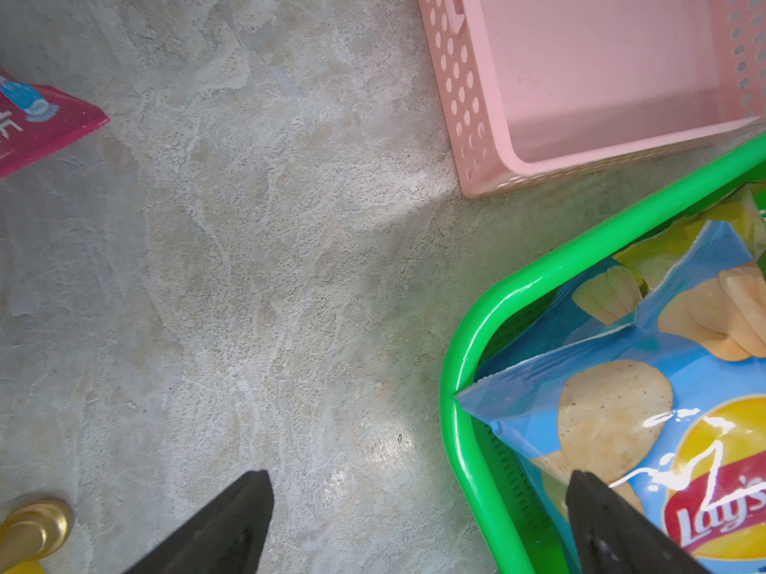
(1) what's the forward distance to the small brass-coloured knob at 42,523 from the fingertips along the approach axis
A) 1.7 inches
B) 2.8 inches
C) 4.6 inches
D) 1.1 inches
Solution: A) 1.7 inches
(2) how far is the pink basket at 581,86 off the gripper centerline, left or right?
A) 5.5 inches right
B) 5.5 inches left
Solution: A) 5.5 inches right
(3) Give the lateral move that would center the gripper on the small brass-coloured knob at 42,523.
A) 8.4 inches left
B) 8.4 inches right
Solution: A) 8.4 inches left
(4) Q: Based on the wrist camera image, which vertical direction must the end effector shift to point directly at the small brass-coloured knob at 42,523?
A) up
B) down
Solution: B) down
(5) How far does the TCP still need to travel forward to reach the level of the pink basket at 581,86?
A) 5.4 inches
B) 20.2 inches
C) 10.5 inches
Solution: C) 10.5 inches
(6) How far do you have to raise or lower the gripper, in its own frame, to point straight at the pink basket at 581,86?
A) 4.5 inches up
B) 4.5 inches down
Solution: A) 4.5 inches up
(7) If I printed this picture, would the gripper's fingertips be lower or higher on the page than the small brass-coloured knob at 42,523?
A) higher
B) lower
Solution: A) higher
